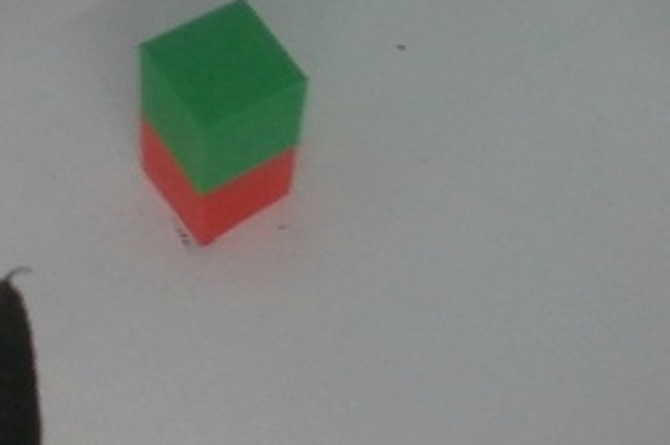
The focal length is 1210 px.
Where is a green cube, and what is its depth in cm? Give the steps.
Pixel: (222, 78)
Edges: (185, 24), (261, 165)
Size in the image = √((261 - 185)² + (165 - 24)²) = 160 px
Real size ≈ 7.0 cm
Distance = focal length × real size / size in the image = 1210 × 7.0 / 160 = 52.9 cm
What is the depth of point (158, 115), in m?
0.505
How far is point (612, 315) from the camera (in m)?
0.543
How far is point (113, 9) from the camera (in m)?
0.615
